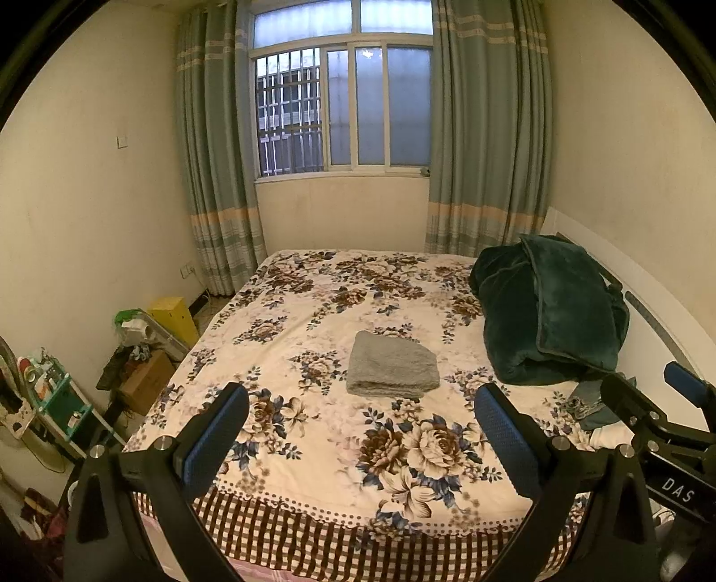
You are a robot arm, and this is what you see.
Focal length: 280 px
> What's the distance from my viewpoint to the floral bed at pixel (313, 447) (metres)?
It's roughly 0.702 m from the lens.
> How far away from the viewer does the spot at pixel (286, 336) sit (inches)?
Estimated at 43.8 in.
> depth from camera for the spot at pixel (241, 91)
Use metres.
The depth is 1.400 m.
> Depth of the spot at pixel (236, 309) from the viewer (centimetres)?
It's about 131.4 cm away.
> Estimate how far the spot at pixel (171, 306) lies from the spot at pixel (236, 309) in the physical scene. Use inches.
About 27.6 in.
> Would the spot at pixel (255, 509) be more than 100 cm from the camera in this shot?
no
